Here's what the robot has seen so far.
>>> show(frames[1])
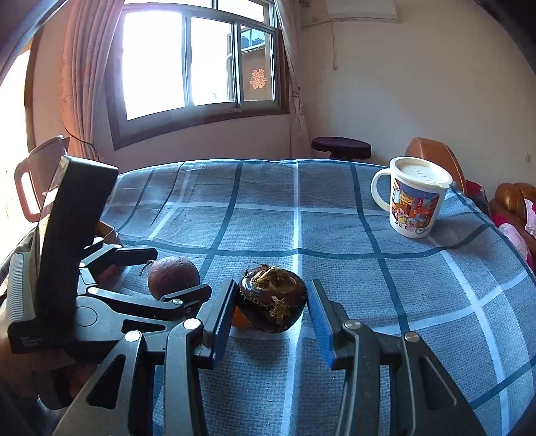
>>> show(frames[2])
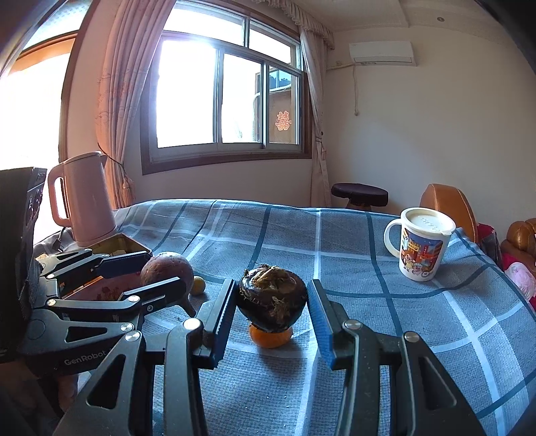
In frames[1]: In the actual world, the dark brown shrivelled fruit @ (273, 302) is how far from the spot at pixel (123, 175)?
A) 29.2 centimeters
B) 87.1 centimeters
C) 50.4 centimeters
C
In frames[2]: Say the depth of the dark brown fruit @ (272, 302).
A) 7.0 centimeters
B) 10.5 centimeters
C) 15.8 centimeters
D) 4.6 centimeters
B
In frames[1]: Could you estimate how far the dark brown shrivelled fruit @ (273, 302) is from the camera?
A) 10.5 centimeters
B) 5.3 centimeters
A
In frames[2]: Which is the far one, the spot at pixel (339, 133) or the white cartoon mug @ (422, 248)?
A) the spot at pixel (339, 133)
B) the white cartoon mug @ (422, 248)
A
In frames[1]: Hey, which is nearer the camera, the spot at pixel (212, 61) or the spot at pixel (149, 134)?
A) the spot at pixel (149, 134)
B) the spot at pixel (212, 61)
A
